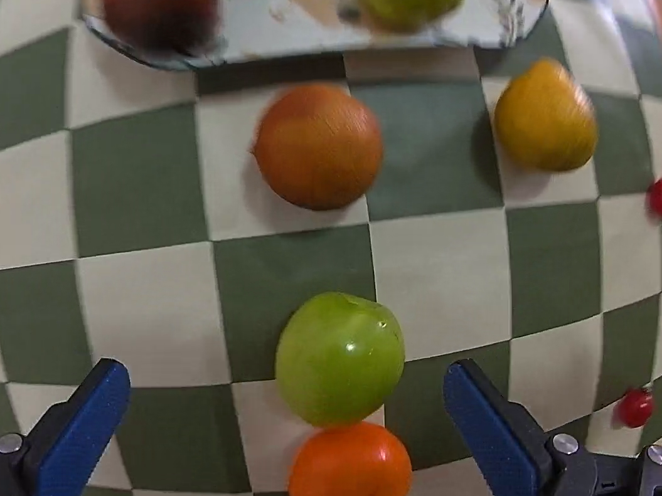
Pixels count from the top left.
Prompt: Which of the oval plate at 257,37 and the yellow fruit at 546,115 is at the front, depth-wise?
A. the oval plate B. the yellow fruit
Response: B

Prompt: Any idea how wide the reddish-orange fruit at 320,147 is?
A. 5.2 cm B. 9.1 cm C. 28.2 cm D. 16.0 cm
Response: A

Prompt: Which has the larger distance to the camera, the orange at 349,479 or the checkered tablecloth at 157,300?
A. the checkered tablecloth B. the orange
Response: A

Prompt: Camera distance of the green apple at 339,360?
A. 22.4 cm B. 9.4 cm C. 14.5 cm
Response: C

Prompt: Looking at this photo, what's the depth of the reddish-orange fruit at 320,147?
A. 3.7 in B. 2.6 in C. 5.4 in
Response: C

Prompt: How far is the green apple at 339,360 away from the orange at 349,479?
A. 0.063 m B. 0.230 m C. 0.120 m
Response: A

